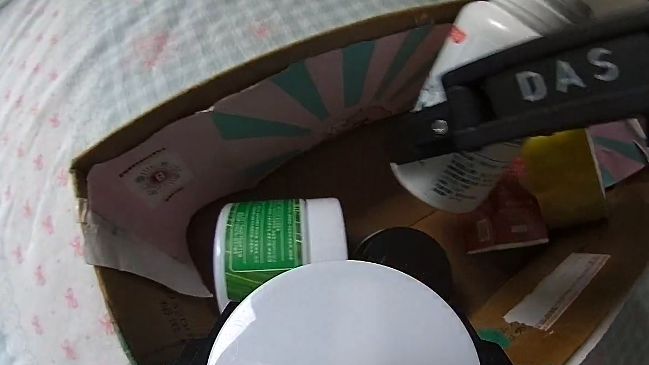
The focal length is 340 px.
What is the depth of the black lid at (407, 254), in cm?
17.9
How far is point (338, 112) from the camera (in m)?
0.188
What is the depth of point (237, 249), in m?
0.134
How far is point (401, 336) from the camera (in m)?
0.076
